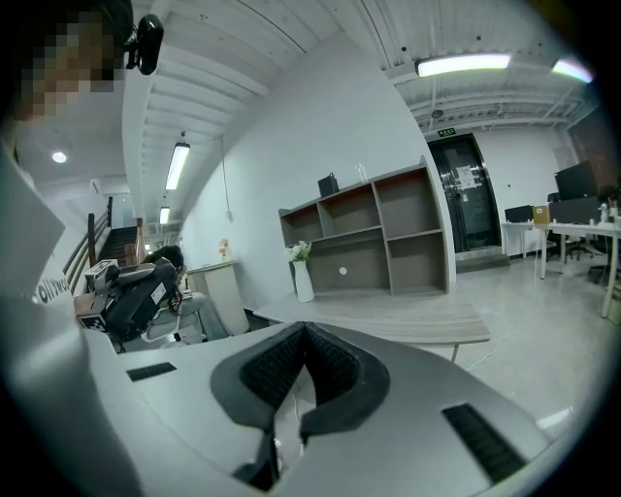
Find the real distance, not the image one, between the spot at 343,211 and the spot at 381,186. Best guess: 25.5 cm.
Find the real distance, not the image one, between the spot at 395,246 and the spot at 271,233. Best guess: 97.7 cm.
Find the real distance, not the image one, between the spot at 305,186 and the spot at 187,146. Best guess: 170.7 cm.
